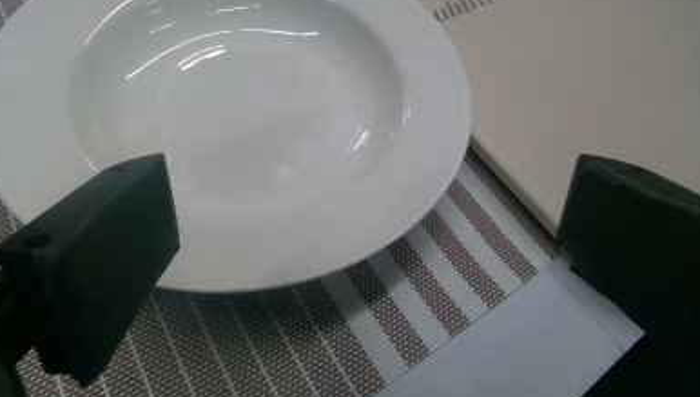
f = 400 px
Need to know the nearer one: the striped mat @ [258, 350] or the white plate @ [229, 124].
striped mat
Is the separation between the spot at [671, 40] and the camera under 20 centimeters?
no
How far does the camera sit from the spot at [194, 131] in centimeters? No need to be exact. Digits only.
19
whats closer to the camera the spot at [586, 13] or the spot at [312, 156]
spot at [312, 156]
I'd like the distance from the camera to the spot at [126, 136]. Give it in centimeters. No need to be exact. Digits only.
18
